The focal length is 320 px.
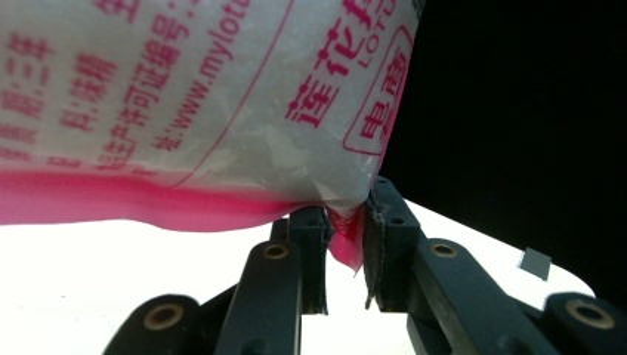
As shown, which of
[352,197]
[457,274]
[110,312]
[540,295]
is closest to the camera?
[457,274]

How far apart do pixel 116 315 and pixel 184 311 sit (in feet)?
0.45

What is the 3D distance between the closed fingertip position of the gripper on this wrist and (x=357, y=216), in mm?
22

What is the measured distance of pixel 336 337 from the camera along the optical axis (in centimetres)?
17.0

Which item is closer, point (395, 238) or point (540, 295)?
point (395, 238)

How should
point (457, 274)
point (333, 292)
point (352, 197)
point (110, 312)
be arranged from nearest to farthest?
point (457, 274), point (352, 197), point (110, 312), point (333, 292)

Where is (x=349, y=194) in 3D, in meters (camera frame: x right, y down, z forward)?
(0.009, 0.004, 0.084)

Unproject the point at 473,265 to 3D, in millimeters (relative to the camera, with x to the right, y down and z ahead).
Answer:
(33, 18, 65)

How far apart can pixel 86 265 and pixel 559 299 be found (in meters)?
0.22

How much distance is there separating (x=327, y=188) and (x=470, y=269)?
0.04m

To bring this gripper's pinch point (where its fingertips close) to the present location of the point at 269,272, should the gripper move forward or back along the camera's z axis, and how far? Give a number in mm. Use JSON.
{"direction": "back", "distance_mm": 50}

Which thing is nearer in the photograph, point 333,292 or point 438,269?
point 438,269

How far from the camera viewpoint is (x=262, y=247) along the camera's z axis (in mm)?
72

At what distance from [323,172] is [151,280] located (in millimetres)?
156

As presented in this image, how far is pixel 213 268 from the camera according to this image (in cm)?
20.1

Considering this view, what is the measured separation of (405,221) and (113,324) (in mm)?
156

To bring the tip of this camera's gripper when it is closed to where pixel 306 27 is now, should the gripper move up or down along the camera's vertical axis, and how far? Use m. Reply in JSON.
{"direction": "up", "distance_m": 0.033}

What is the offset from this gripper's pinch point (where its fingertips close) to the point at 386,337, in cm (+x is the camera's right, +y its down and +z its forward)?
(3.0, 8.1, 6.2)

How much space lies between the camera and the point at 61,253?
0.19 metres

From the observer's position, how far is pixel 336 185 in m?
0.08

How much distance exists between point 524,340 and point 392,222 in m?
0.04

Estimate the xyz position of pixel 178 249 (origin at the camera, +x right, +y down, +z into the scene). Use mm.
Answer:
(-89, 47, 211)

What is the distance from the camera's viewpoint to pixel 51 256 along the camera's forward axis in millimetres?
187

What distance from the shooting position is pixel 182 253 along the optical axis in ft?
0.68

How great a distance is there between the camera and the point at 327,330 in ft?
0.57

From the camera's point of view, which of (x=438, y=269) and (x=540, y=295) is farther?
(x=540, y=295)

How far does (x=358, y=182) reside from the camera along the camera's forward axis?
0.271 feet
